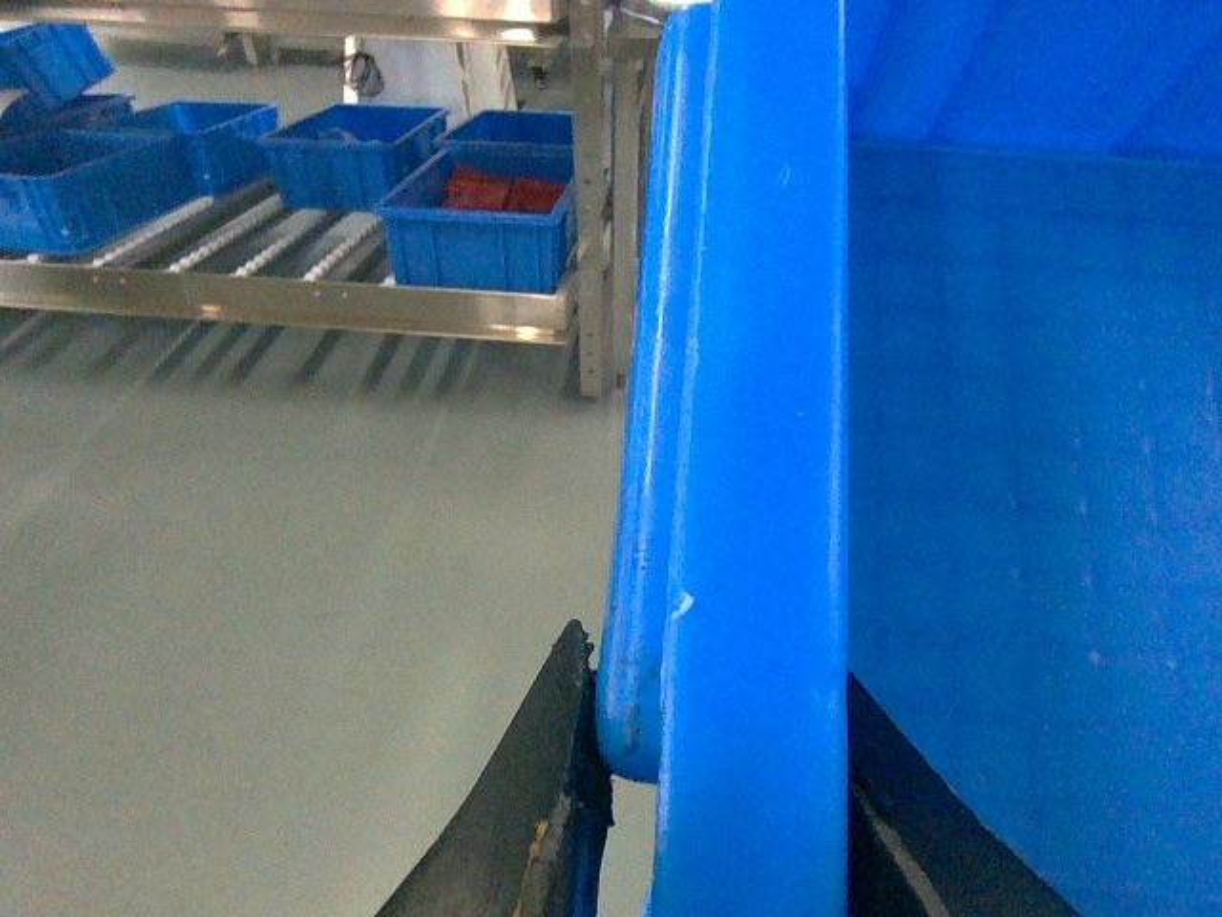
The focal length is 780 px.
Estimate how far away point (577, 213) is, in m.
1.398
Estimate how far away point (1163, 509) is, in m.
0.232
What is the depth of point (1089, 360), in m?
0.245
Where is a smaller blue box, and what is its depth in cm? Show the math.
Location: (468, 249)
Edges: (378, 214), (575, 225)
Size in pixels = sqrt((575 - 378)^2 + (225 - 214)^2) = 197 px
Actual size: about 34.4 cm
Depth = focal length * actual size / size in pixels = 780 * 34.4 / 197 = 136.2 cm
